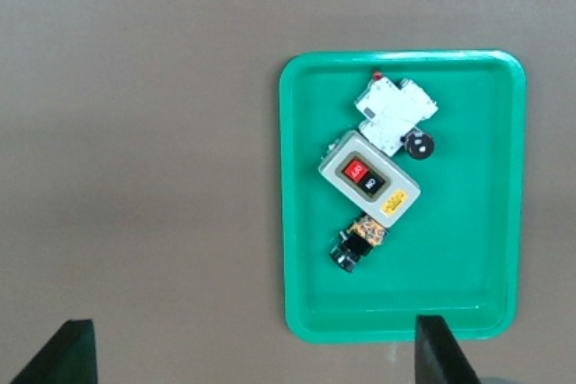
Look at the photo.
width of the green tray = 26.2 centimetres
